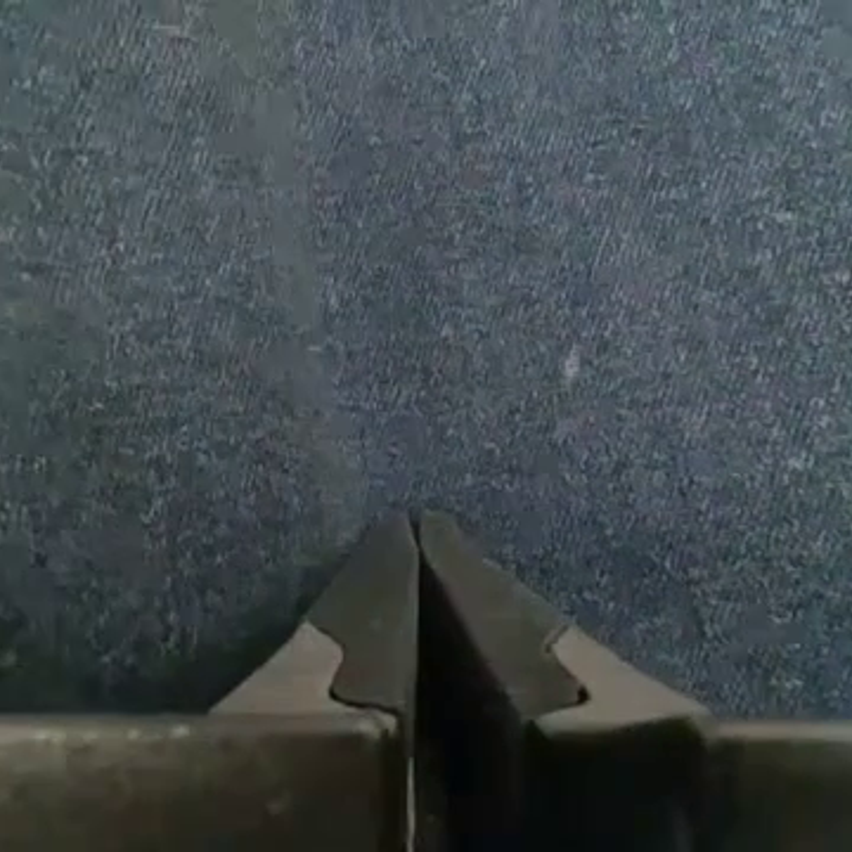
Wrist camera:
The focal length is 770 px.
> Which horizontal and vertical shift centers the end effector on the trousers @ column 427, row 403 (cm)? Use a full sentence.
To center the trousers @ column 427, row 403 on the tool axis, the gripper moves 0.3cm to the right and 2.1cm up.
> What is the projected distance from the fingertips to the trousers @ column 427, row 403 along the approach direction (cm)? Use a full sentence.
The approach-axis offset between the TCP and the trousers @ column 427, row 403 is 0.8cm.
